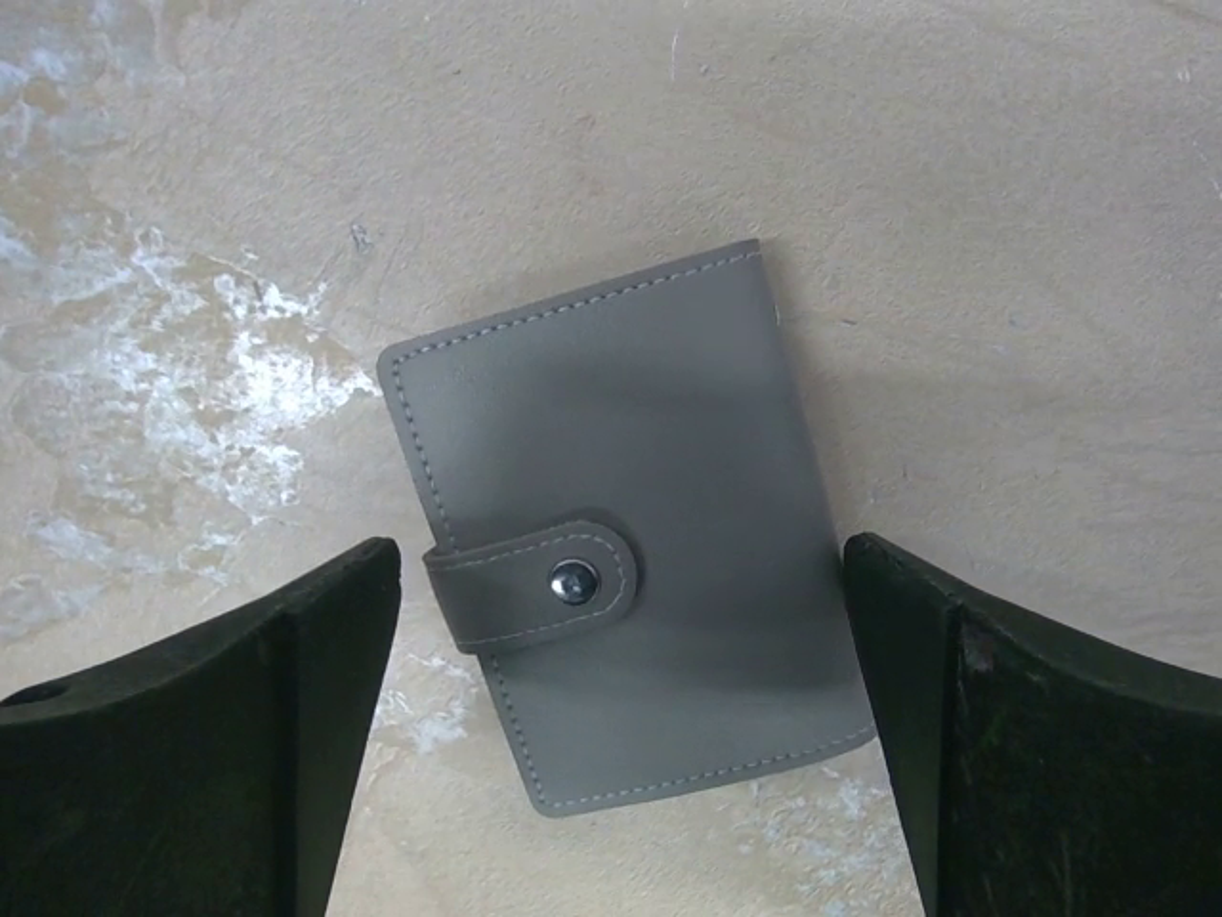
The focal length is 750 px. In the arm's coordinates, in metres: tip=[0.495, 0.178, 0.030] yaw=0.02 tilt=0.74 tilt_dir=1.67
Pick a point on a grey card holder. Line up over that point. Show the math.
Grey card holder: pixel (634, 562)
Going straight down, the gripper lands at: (617, 548)
Offset right in the image ≈ 0.004 m
Offset up in the image ≈ -0.001 m
Image right, in the arm's axes = (cos(yaw), sin(yaw)) = (cos(0.02), sin(0.02)) = (1.000, 0.020)
Image up, in the arm's axes = (-sin(yaw), cos(yaw)) = (-0.020, 1.000)
Move = offset right × image right + offset up × image up = 0.004 × (1.000, 0.020) + (-0.001) × (-0.020, 1.000) = (0.004, -0.001) m
Goal = tip + move = (0.495, 0.178) + (0.004, -0.001) = (0.499, 0.177) m
Distance to move = √(0.004² + (-0.001)²) = 0.004 m
Lined up already (within 0.02 m)? 0.004 < 0.02, so yes
